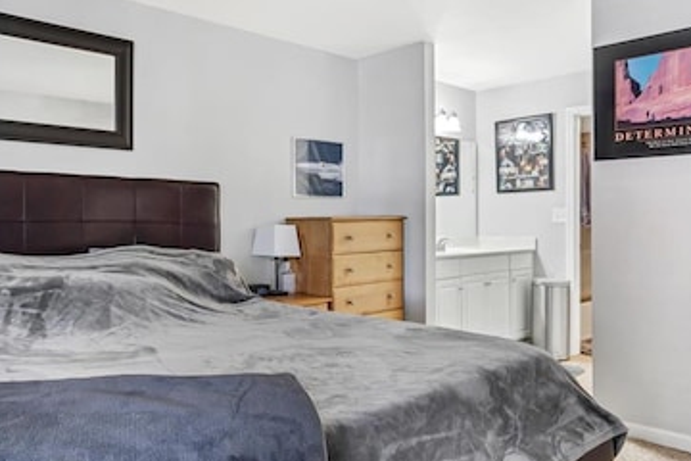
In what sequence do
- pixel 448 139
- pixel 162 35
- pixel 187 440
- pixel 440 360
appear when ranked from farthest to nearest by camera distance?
pixel 448 139 > pixel 162 35 > pixel 440 360 > pixel 187 440

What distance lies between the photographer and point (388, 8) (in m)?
3.54

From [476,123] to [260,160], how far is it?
9.29 ft

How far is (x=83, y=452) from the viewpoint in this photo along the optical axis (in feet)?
2.57

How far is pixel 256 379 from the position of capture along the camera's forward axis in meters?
1.15

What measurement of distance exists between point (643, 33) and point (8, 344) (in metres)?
3.36

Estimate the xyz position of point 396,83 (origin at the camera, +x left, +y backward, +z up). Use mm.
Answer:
(-338, -4341, 1054)

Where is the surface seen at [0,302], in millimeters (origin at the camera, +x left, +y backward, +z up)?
(1221, -1923, -255)

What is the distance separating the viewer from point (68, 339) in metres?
1.89

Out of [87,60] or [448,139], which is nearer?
[87,60]

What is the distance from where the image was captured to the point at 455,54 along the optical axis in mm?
4637

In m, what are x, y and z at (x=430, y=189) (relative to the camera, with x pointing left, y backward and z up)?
(-0.56, -4.21, 0.28)

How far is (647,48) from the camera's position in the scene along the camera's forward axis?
3324 mm

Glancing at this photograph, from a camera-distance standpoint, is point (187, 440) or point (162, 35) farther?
point (162, 35)

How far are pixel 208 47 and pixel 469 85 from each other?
9.60ft

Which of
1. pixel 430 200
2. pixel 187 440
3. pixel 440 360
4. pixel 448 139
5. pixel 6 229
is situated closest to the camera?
pixel 187 440

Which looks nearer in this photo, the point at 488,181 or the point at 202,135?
the point at 202,135

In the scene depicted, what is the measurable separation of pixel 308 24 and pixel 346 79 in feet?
2.63

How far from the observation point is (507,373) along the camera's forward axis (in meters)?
1.69

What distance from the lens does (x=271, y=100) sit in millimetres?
3911

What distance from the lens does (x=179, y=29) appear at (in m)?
3.39

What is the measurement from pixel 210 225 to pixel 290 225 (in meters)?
0.64

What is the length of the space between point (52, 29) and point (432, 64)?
2541 mm
